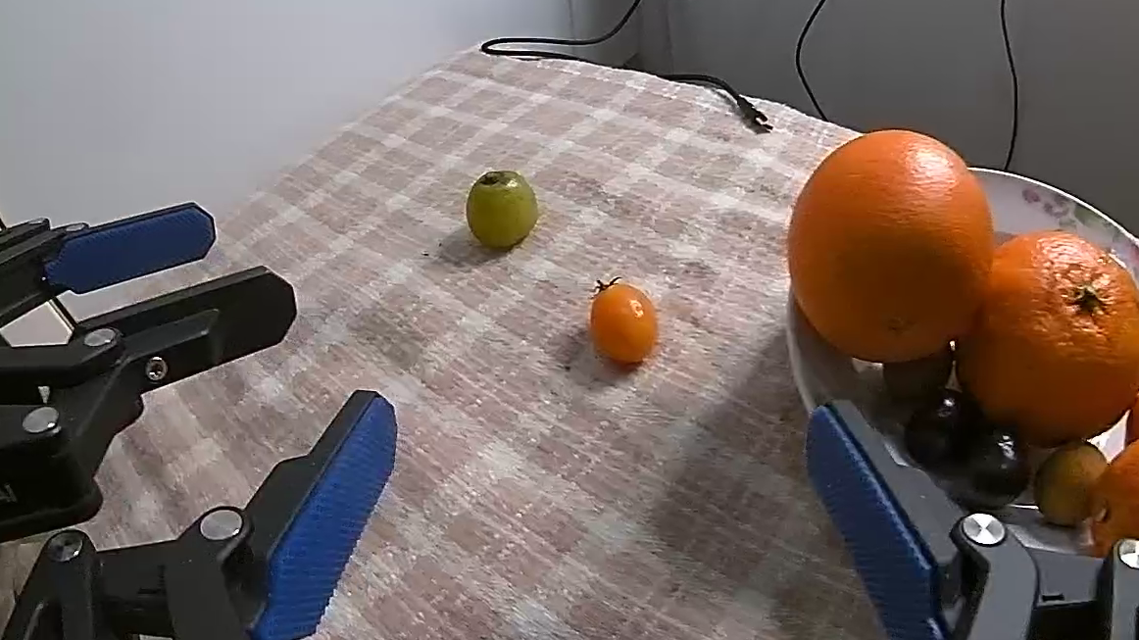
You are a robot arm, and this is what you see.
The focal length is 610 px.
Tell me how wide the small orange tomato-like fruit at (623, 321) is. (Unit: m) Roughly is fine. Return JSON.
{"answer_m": 0.03}
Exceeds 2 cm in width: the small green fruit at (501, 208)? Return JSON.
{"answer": true}
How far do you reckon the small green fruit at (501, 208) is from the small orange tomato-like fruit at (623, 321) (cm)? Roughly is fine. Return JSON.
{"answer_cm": 8}
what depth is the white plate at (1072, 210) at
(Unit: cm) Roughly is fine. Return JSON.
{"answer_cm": 20}
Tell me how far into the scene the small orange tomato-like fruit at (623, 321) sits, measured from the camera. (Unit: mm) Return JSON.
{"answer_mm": 214}
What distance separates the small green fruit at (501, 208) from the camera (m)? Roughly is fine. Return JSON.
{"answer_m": 0.26}
